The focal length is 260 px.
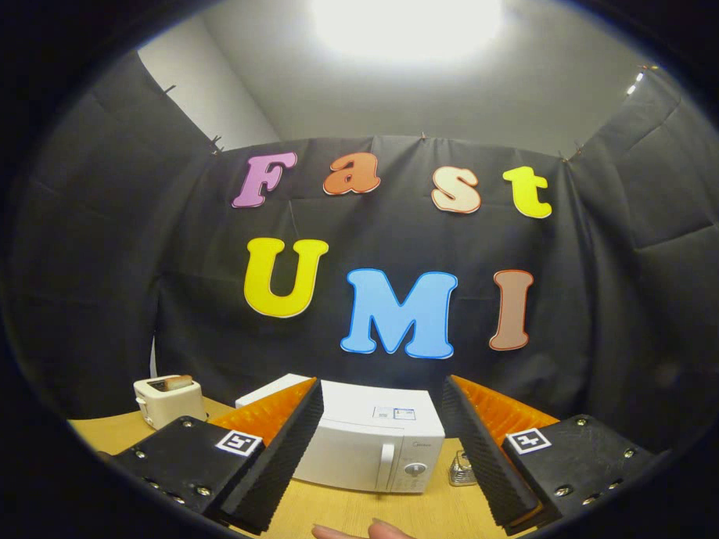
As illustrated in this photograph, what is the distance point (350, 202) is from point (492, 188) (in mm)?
527

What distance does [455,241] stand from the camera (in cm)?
76.5

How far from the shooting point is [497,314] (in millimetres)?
680

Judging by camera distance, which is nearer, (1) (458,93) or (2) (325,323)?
(2) (325,323)

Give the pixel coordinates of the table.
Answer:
(348, 516)

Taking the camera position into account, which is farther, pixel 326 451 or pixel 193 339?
pixel 193 339

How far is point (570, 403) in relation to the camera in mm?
516

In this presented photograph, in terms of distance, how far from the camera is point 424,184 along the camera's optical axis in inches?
33.73

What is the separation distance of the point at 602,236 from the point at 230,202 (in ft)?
4.854

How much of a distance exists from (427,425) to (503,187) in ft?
3.019

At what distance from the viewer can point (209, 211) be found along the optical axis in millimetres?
963

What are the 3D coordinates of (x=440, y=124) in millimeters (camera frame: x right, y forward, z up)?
(639, 1773, 1424)

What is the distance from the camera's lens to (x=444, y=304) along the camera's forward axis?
706mm

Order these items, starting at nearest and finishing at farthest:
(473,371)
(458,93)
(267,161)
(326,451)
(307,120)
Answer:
(326,451) → (473,371) → (267,161) → (458,93) → (307,120)

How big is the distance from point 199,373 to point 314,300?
598 mm

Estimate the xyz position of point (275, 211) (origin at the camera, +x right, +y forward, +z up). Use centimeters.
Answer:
(-32.4, 91.7, 25.2)

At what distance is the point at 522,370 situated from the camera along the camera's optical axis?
0.626 m

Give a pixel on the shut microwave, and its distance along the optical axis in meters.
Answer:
[364, 446], 0.350 meters

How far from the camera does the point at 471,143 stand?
3.011 feet
